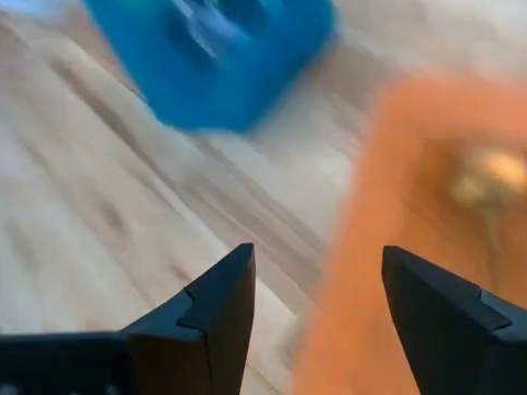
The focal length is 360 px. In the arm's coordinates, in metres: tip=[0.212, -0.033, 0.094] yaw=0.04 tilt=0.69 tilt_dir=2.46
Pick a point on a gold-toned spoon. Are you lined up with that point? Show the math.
Gold-toned spoon: at (491, 181)
Going straight down, the gripper lands at: (412, 242)
Offset right in the picture ≈ 0.040 m
Offset up in the picture ≈ 0.032 m
Picture right, in the arm's axes = (cos(yaw), sin(yaw)) = (cos(0.04), sin(0.04)) = (0.999, 0.040)
Picture up, in the arm's axes = (-sin(yaw), cos(yaw)) = (-0.040, 0.999)
Move = offset right * picture right + offset up * picture up = 0.040 * (0.999, 0.040) + 0.032 * (-0.040, 0.999) = (0.039, 0.034) m
Target = tip + move = (0.212, -0.033) + (0.039, 0.034) = (0.251, 0.001) m
Distance to move = sqrt(0.039^2 + 0.034^2) = 0.052 m
Lined up (within 0.02 m)? 0.052 >= 0.02, so no
